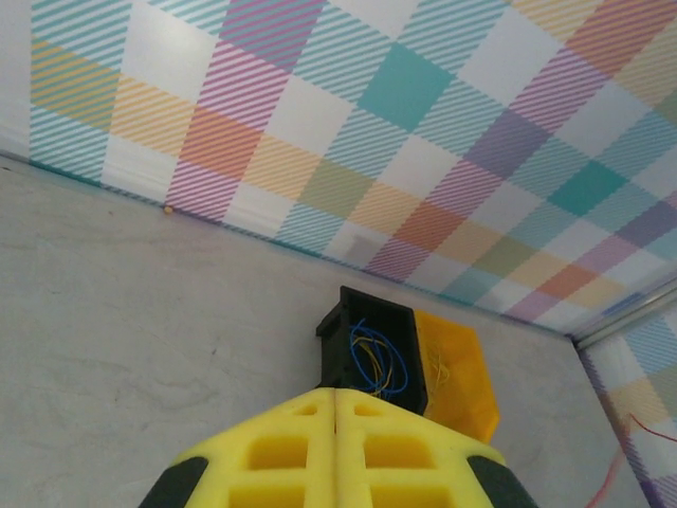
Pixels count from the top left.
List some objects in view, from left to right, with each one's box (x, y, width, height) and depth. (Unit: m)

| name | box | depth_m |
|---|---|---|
| black plastic box | [316, 286, 111, 129] | 0.605 |
| blue wire | [349, 319, 59, 81] | 0.618 |
| yellow plastic container | [414, 310, 85, 132] | 0.616 |
| red wire | [585, 414, 92, 94] | 0.741 |

